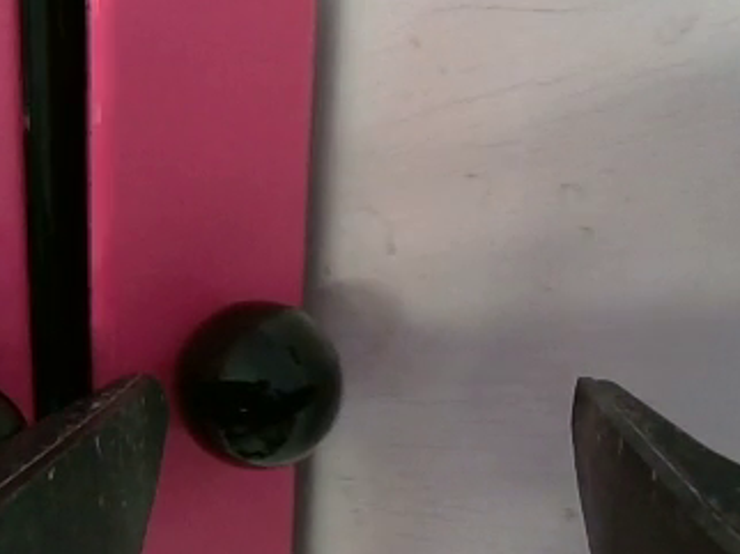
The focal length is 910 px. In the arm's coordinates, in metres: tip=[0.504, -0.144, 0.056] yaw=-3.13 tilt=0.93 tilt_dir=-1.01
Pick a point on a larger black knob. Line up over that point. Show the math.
Larger black knob: at (258, 368)
Going straight down, the gripper lands at: (471, 363)
Offset right in the picture ≈ -0.023 m
Offset up in the picture ≈ 0.002 m
Picture right, in the arm's axes = (cos(yaw), sin(yaw)) = (cos(-3.13), sin(-3.13)) = (-1.000, -0.012)
Picture up, in the arm's axes = (-sin(yaw), cos(yaw)) = (0.012, -1.000)
Move = offset right × picture right + offset up × picture up = -0.023 × (-1.000, -0.012) + 0.002 × (0.012, -1.000) = (0.023, -0.002) m
New position = tip + move = (0.504, -0.144) + (0.023, -0.002) = (0.527, -0.146) m
Distance to move = √(0.023² + (-0.002)²) = 0.023 m
Already lined up (within 0.02 m)? 0.023 ≥ 0.02, so no
